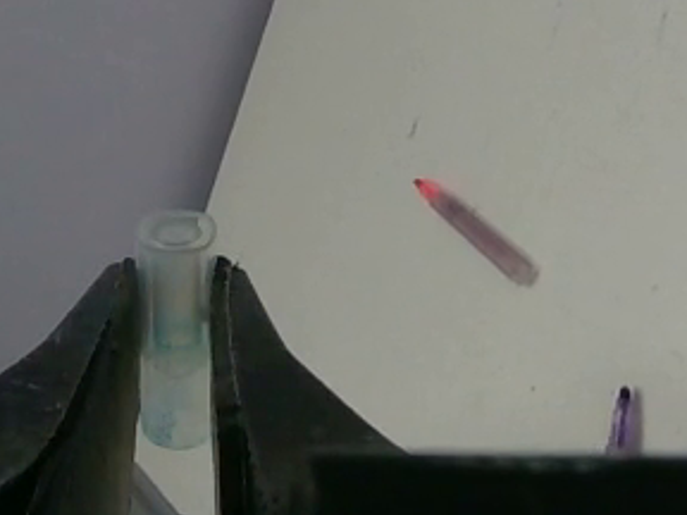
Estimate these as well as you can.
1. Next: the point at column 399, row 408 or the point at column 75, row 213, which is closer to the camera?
The point at column 399, row 408
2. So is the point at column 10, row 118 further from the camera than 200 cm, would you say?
No
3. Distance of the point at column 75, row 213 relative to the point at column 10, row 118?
9 cm
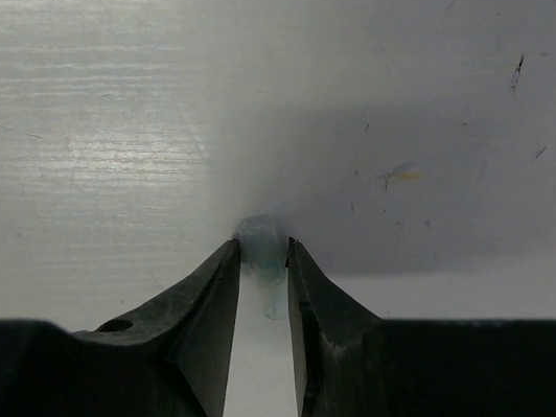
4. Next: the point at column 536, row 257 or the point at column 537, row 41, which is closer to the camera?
The point at column 537, row 41
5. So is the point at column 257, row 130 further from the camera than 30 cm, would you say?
No
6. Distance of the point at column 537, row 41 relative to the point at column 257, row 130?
9 cm
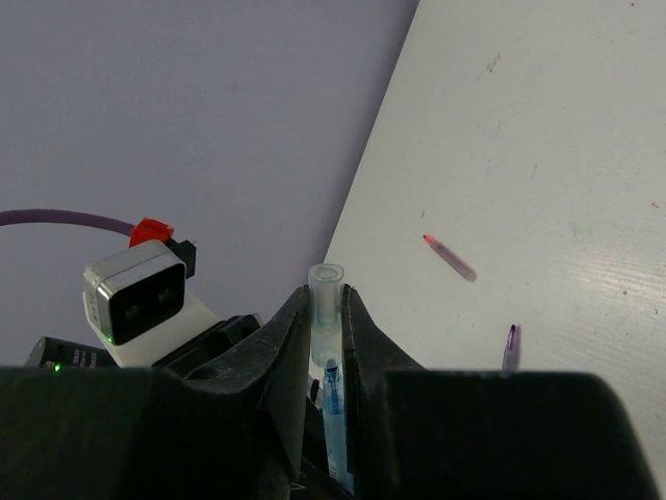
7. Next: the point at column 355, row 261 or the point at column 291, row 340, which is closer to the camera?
The point at column 291, row 340
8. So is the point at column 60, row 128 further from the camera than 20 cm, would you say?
Yes
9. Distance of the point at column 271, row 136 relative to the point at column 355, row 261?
26 cm
